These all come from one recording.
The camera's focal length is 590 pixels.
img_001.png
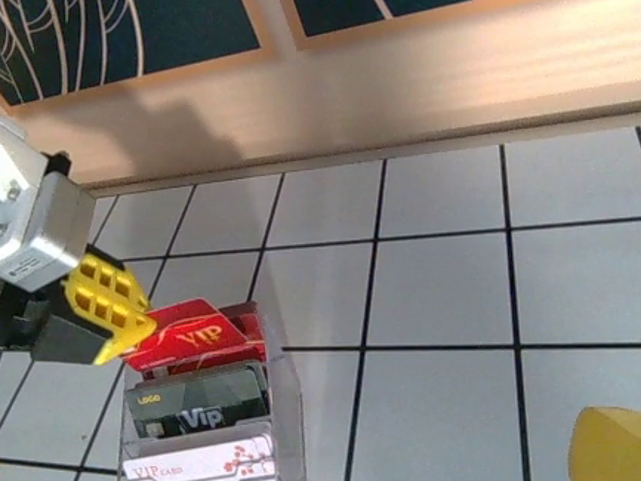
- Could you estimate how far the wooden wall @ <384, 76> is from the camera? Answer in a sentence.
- It's 52.3 centimeters away.
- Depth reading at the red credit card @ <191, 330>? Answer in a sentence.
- I'd say 35.1 centimeters.
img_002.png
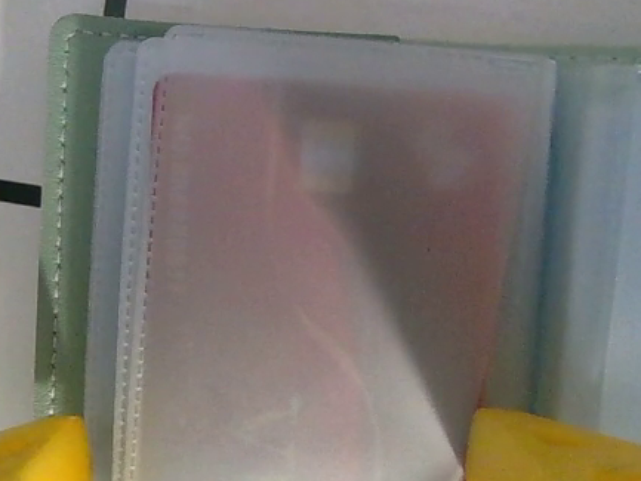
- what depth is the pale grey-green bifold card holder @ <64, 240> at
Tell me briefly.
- Depth: 9.3 centimeters.
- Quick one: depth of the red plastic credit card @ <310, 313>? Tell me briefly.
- About 8.9 centimeters.
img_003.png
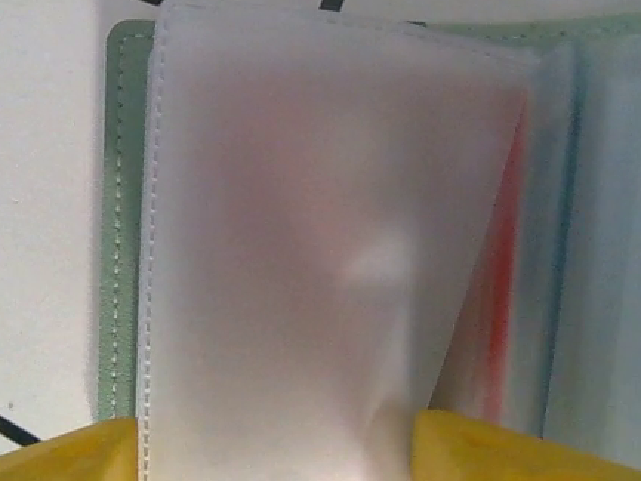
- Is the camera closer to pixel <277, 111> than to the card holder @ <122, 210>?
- yep
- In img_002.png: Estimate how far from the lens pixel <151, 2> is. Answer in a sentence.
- Its depth is about 10.1 centimeters.
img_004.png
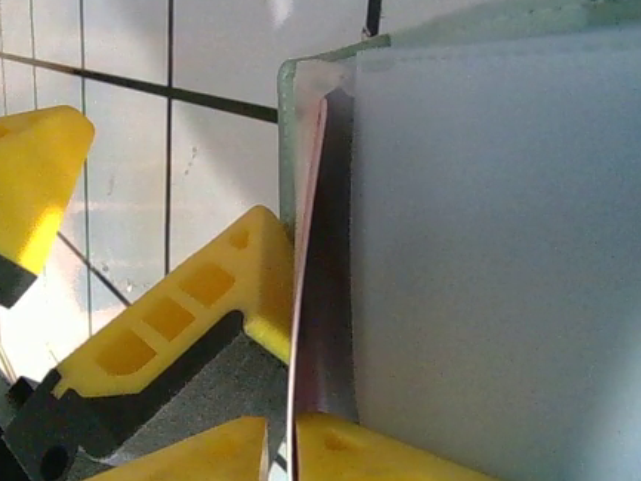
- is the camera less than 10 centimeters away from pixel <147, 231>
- nope
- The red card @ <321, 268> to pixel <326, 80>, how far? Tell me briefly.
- About 4.4 centimeters, straight-line.
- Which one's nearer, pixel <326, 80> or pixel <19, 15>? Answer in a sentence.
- Pixel <326, 80> is nearer.
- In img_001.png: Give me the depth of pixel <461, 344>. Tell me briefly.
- 39.5 centimeters or so.
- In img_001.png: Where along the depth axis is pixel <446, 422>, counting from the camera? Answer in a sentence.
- It's roughly 36.3 centimeters from the lens.
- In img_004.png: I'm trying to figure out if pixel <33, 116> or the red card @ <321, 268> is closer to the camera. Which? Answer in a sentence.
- The red card @ <321, 268> is nearer.
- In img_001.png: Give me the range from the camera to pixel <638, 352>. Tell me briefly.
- Depth: 36.0 centimeters.
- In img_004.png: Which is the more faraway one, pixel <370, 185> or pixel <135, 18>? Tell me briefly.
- Probably pixel <135, 18>.
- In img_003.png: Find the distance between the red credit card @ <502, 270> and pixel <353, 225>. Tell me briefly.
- Close to 2.5 centimeters.
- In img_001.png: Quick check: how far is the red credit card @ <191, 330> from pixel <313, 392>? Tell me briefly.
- Approximately 10.2 centimeters.
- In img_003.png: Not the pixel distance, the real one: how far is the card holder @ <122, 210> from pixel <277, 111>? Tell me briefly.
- Straight line: 4.3 centimeters.
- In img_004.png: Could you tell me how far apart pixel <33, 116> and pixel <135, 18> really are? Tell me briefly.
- Around 5.8 centimeters.
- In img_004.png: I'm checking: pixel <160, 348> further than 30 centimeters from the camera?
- nope
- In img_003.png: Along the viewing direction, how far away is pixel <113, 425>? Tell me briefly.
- Roughly 8.3 centimeters.
